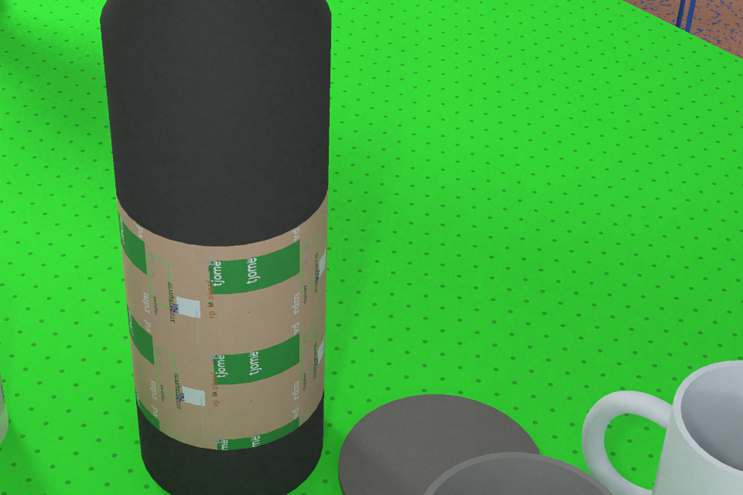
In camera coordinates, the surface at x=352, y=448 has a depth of 68.3cm.
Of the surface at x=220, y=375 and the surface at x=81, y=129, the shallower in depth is the surface at x=220, y=375.
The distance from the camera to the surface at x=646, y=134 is 91.0cm.
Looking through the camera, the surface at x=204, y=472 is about 64.2cm away.
